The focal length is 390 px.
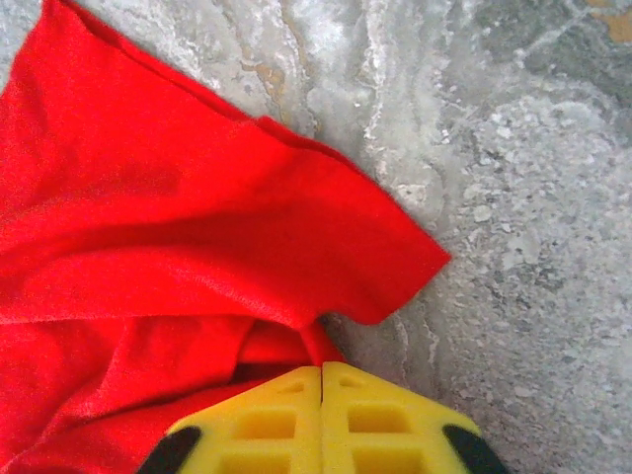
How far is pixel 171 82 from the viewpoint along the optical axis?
0.116m

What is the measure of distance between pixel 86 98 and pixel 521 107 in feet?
0.420

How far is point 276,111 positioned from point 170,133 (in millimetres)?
35

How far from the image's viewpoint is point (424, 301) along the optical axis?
100 mm

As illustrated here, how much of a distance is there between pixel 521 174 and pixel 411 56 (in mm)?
37

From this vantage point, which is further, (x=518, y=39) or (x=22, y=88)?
(x=22, y=88)

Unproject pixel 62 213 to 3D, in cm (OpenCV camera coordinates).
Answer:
(-6.9, -0.6, 10.3)

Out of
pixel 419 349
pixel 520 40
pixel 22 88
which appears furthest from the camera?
pixel 22 88

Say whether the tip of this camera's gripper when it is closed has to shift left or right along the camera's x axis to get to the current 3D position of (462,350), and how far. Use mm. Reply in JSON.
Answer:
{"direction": "right", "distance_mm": 36}

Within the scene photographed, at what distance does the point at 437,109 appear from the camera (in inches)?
3.57

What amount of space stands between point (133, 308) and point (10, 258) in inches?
1.63

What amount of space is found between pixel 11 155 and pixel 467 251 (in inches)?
6.02

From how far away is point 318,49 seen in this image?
0.323 feet

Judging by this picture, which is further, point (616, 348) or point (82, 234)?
point (82, 234)

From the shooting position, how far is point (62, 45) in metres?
0.125

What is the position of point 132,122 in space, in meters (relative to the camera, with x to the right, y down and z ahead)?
(-0.058, -0.036, 0.120)

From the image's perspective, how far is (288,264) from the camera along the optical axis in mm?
97

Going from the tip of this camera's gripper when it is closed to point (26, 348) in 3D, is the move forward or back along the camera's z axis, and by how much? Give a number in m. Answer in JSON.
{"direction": "forward", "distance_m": 0.032}

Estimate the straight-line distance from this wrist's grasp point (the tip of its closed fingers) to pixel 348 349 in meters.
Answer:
0.019

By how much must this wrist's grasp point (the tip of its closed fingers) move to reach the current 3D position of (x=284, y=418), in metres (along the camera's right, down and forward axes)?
(-0.007, -0.002, -0.022)

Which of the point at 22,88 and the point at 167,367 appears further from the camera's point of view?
the point at 22,88

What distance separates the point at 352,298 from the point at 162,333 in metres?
0.054

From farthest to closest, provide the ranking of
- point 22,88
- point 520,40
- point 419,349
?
point 22,88, point 419,349, point 520,40

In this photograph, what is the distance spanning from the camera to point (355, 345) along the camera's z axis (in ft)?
0.358

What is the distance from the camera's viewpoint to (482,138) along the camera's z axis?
0.289 ft

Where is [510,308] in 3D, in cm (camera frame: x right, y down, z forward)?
(4.6, 1.7, 9.2)

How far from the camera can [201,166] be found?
9.8 cm
